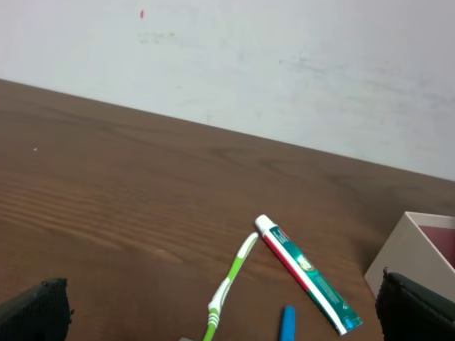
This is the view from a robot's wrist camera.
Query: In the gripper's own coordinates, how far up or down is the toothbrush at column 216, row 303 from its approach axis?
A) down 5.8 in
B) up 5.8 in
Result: A) down 5.8 in
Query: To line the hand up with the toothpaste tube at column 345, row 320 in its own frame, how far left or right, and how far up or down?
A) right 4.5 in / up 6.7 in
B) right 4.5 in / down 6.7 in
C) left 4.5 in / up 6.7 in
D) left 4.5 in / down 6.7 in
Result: B) right 4.5 in / down 6.7 in
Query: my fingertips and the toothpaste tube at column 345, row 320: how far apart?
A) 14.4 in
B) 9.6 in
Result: B) 9.6 in
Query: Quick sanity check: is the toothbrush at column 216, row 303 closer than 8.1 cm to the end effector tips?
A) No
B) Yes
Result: A) No
